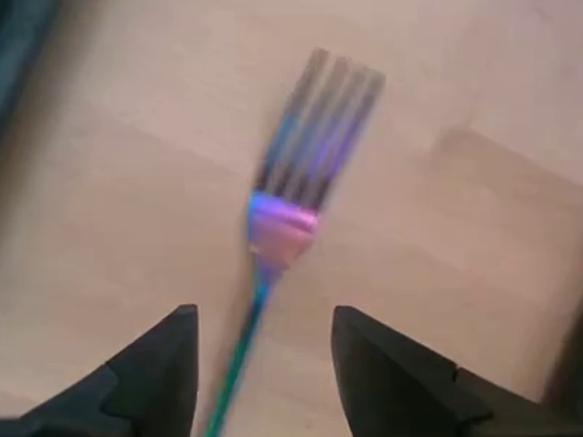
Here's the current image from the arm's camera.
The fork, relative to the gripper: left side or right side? Right!
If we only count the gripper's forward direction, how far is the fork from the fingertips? Still 69mm.
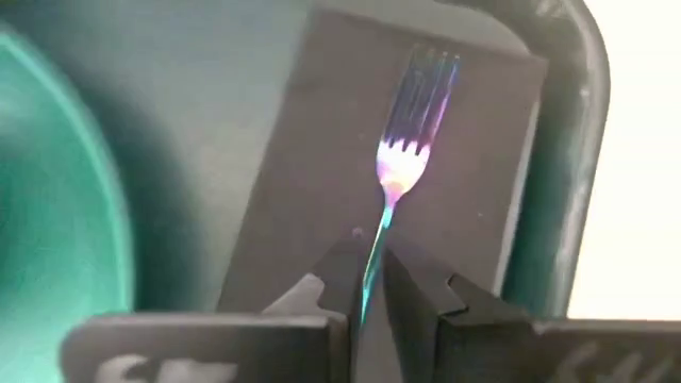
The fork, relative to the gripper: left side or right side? Right!
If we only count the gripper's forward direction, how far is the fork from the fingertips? Still 83mm.
